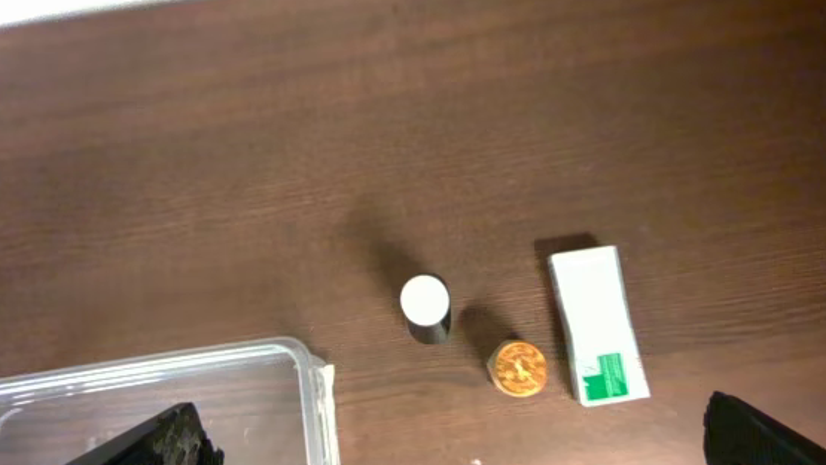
In reality, the white box near (x=609, y=380) is 0.051m wide.
The estimated length of the white box near (x=609, y=380) is 0.122m.
The distance from the camera to the container near (x=40, y=418) is 0.408m.
